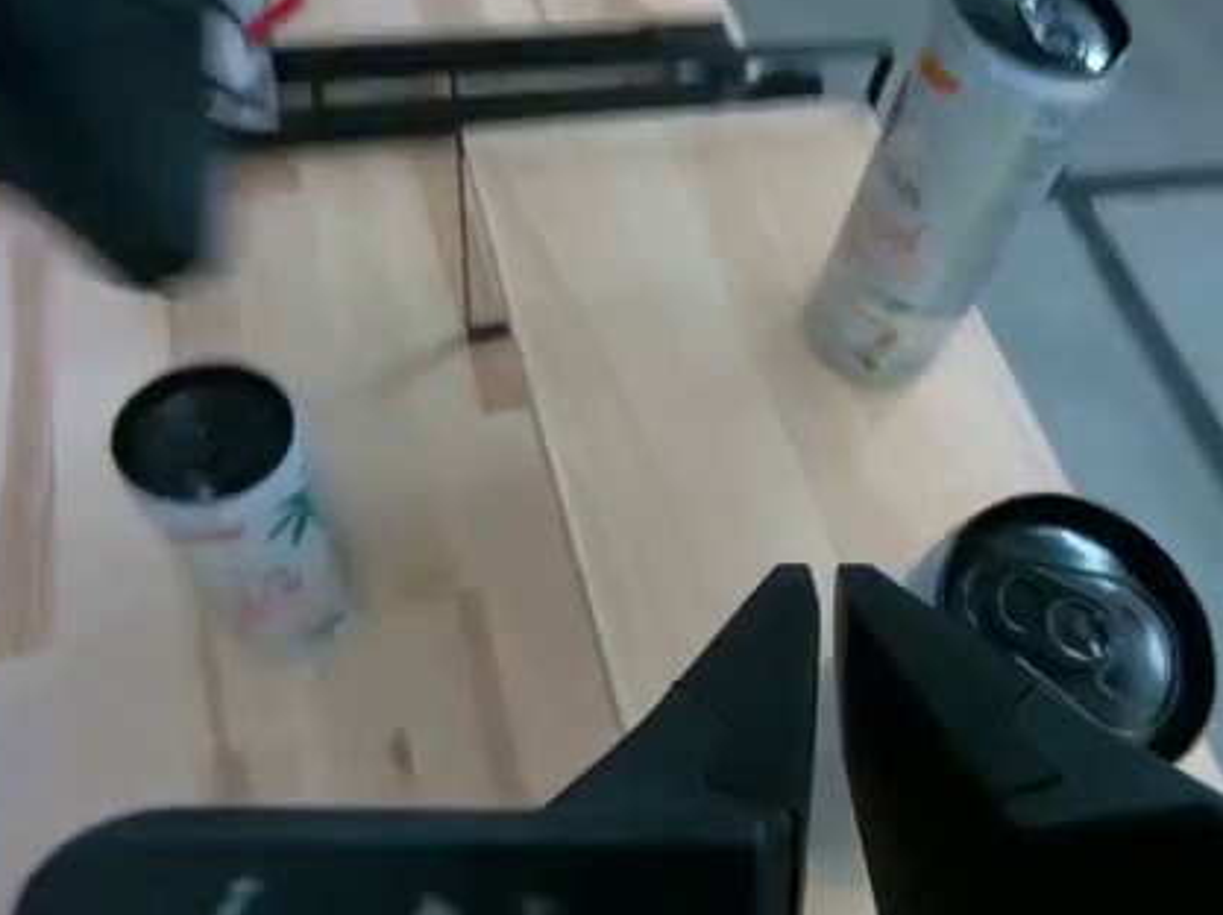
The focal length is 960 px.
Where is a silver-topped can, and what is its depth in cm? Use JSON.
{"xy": [1007, 77], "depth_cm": 25.8}
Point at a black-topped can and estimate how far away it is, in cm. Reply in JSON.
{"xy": [1054, 576], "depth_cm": 17.6}
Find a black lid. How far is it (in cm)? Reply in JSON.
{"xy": [206, 423], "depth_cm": 31.0}
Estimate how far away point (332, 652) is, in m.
0.431
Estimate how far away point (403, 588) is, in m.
0.453
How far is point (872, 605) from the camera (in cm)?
9.2
